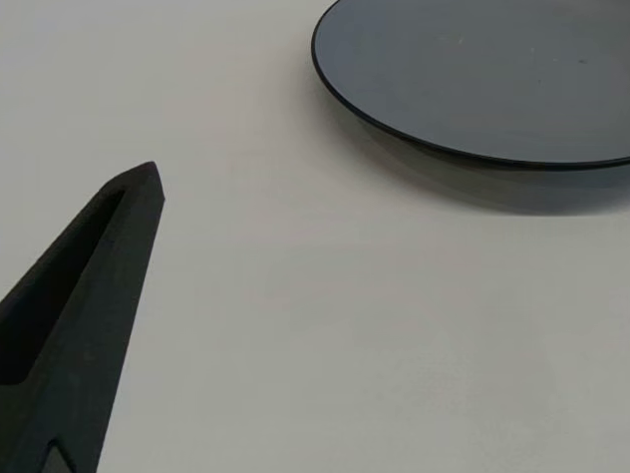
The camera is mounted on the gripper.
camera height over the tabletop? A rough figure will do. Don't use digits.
One hundred ninety-four millimetres.
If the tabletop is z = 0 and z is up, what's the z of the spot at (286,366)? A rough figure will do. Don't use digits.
Zero millimetres.
